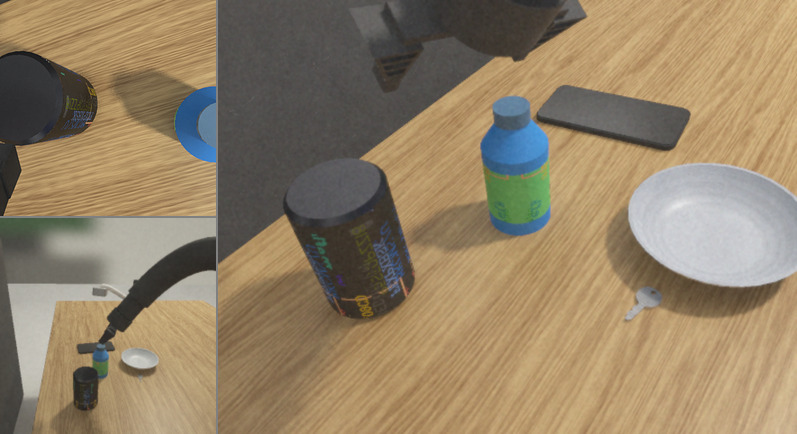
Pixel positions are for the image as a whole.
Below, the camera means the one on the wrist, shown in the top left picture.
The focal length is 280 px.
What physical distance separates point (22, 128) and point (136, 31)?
0.552 ft

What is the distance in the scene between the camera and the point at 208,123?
176 millimetres

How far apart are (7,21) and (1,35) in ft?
0.06

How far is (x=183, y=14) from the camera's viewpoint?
0.971 feet

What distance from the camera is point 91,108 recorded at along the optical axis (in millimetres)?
286

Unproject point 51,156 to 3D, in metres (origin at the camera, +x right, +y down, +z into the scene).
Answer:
(-0.066, 0.056, 0.323)

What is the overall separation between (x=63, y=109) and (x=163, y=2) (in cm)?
17.2

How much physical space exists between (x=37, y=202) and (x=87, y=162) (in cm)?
7.7

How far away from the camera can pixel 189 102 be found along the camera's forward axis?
0.21 meters

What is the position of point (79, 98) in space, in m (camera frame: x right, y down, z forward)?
(-0.025, -0.008, 0.246)

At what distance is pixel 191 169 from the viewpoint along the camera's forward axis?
0.29 m

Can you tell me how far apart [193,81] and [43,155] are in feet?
0.62

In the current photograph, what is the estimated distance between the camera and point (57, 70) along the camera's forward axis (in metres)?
0.21

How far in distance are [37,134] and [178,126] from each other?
10.7 cm

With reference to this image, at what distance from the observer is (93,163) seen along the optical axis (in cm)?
31.2

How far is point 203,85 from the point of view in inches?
11.38

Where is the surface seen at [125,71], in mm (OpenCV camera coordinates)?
(20, -40, 308)

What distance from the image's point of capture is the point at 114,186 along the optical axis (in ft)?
1.00
